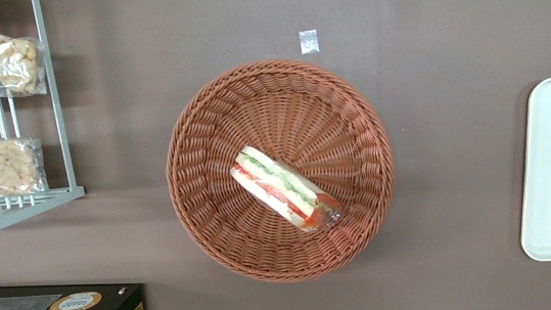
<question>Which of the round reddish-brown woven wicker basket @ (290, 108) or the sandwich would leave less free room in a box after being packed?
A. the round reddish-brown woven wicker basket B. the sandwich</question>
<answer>A</answer>
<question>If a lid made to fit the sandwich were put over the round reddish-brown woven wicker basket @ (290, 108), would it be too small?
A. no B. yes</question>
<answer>B</answer>
